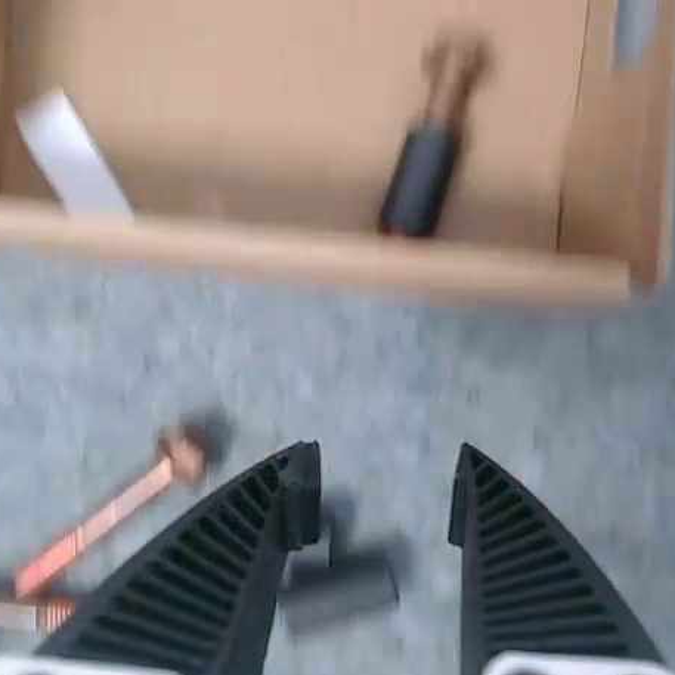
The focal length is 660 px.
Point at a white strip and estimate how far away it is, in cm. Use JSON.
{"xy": [70, 146], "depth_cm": 21.5}
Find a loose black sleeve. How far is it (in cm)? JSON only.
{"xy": [336, 590], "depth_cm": 19.6}
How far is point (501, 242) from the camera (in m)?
0.211
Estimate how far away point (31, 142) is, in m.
0.215
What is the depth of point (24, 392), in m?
0.215
